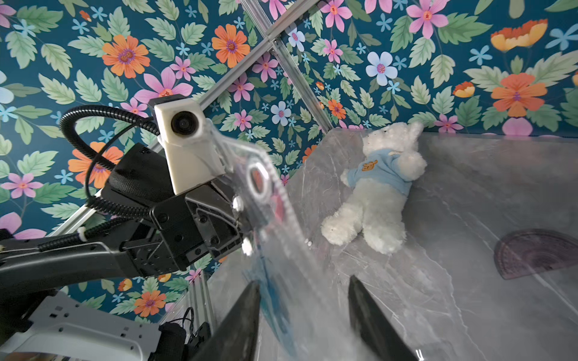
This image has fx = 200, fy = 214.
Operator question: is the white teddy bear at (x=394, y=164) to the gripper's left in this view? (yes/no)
No
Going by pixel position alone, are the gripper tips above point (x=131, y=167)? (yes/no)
No.
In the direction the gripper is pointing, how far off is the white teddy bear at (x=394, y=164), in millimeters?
Close to 306 mm.
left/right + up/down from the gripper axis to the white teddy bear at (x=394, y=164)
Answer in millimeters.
It's 187 mm to the right and 73 mm down in the gripper's frame.
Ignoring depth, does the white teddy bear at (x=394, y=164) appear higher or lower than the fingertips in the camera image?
The white teddy bear at (x=394, y=164) is higher in the camera image.
